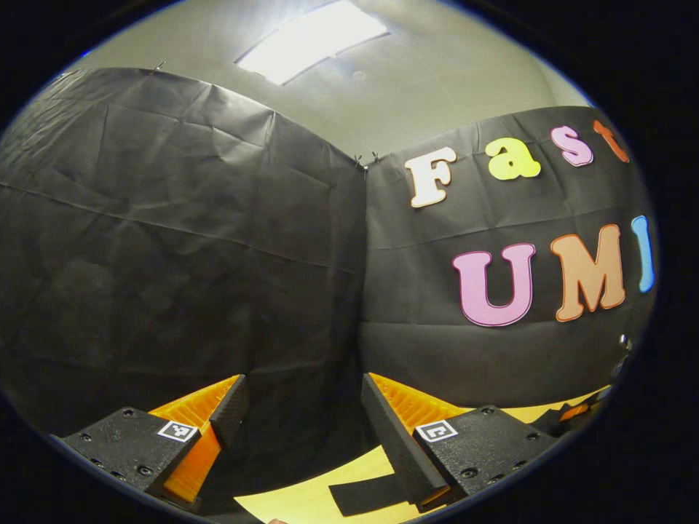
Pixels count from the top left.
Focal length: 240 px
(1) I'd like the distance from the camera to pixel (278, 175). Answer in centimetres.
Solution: roughly 68.4 centimetres
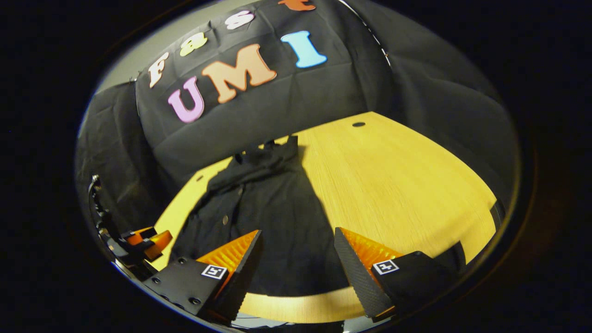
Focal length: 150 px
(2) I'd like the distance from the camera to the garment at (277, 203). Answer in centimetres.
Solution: roughly 31.9 centimetres
